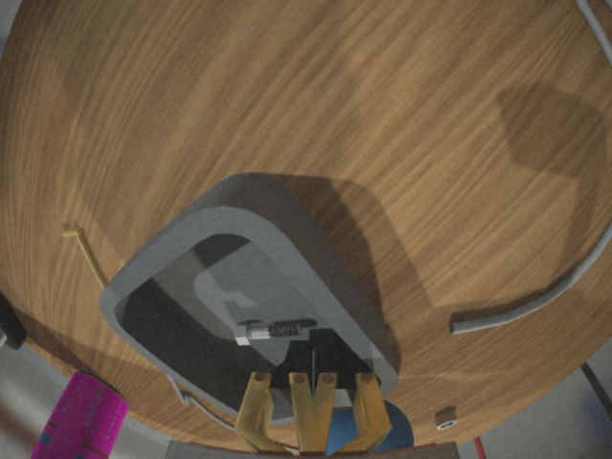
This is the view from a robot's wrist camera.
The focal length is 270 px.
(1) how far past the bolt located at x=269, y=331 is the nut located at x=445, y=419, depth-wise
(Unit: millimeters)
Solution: 63 millimeters
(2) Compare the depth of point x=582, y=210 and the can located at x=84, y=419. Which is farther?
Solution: the can located at x=84, y=419
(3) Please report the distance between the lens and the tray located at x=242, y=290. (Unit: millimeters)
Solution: 111 millimeters
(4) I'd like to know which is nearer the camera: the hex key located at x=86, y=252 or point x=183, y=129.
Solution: point x=183, y=129
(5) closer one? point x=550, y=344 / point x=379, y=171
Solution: point x=379, y=171
